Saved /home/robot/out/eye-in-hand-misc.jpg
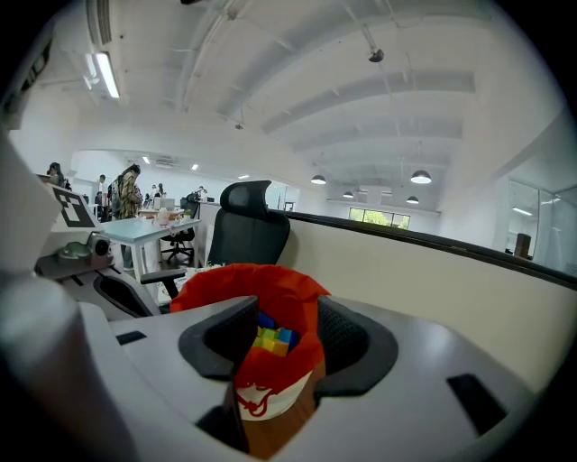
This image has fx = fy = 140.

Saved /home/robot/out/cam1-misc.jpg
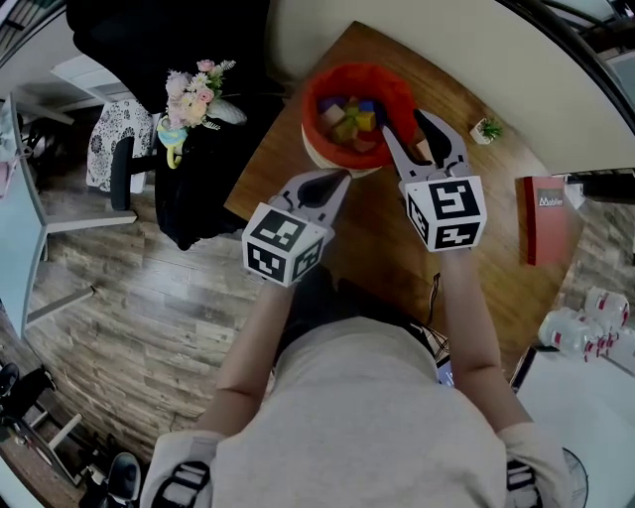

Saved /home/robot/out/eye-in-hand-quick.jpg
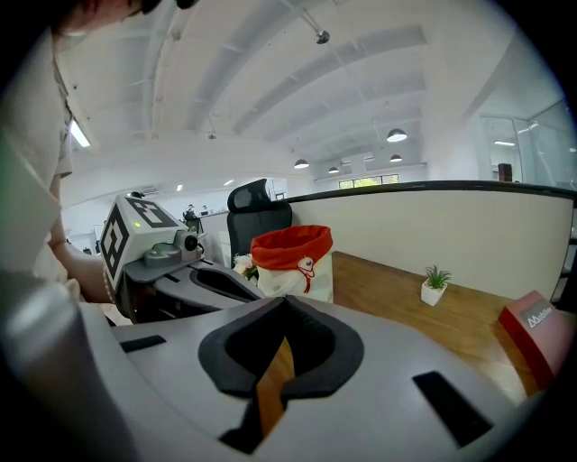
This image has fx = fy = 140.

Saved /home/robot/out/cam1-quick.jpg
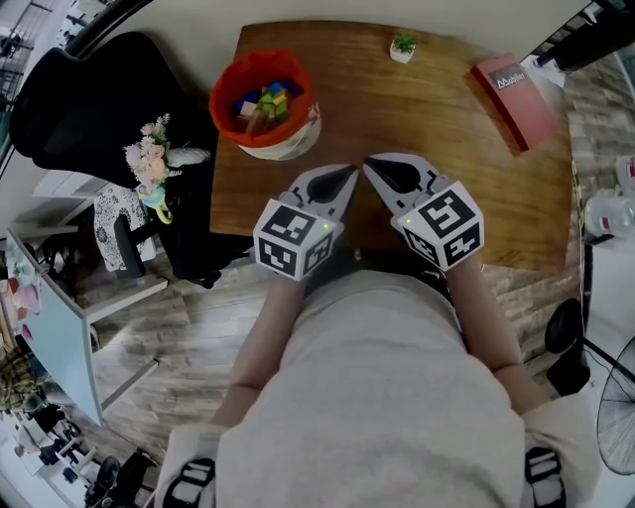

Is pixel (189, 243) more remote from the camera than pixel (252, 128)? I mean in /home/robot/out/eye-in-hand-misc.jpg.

no

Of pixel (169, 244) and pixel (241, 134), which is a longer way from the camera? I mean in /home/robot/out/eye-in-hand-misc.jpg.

Out of pixel (169, 244) and pixel (241, 134), the one further from the camera is pixel (241, 134).

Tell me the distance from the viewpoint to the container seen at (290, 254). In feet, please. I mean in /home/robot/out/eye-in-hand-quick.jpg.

Along the camera's viewing axis, the container seen at (290, 254) is 0.7ft out.

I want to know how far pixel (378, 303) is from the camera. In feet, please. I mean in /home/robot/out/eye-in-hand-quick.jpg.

The depth of pixel (378, 303) is 0.9ft.

